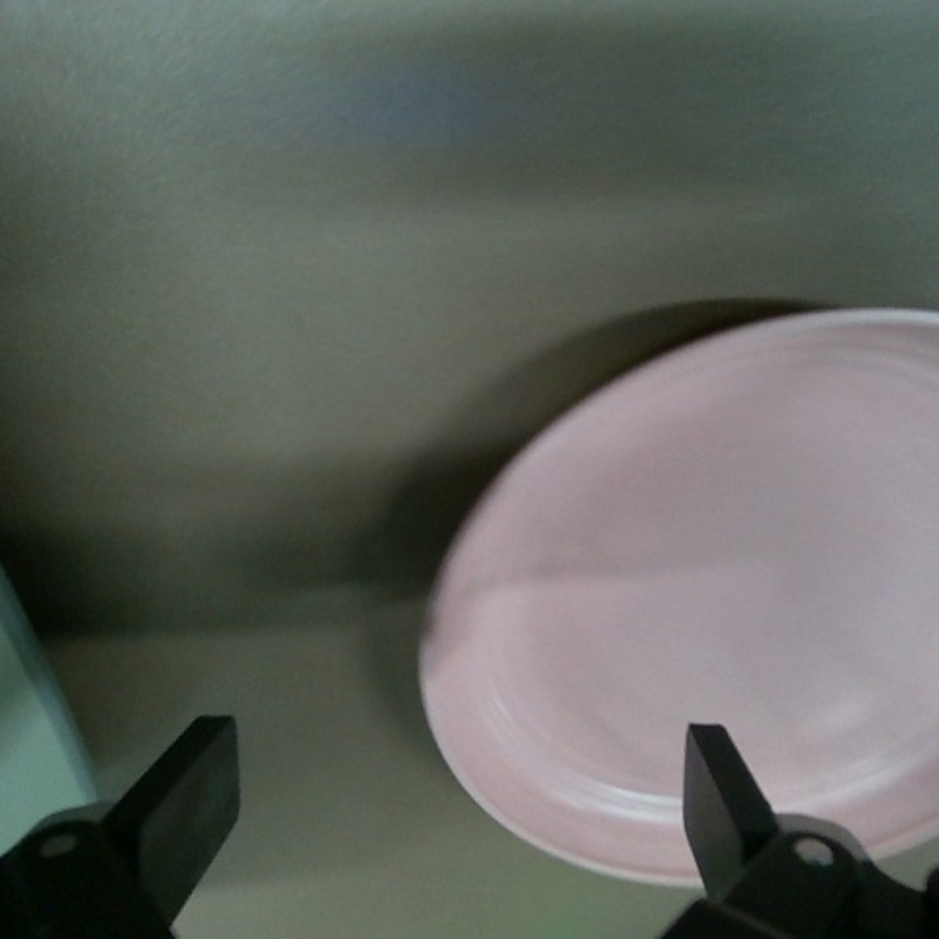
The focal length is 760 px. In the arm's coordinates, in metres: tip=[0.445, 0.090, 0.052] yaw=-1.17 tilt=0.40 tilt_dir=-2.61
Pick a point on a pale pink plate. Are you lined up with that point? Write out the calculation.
Pale pink plate: at (832, 536)
Where the gripper would land: (462, 636)
Offset right in the picture ≈ 0.104 m
Offset up in the picture ≈ 0.018 m
Picture right, in the arm's axes = (cos(yaw), sin(yaw)) = (cos(-1.17), sin(-1.17)) = (0.390, -0.921)
Picture up, in the arm's axes = (-sin(yaw), cos(yaw)) = (0.921, 0.390)
Move = offset right · picture right + offset up · picture up = 0.104 · (0.390, -0.921) + 0.018 · (0.921, 0.390) = (0.057, -0.089) m
Target = tip + move = (0.445, 0.090) + (0.057, -0.089) = (0.502, 0.001) m
Distance to move = √(0.057² + (-0.089)²) = 0.106 m
Lined up (within 0.02 m)? 0.106 ≥ 0.02, so no
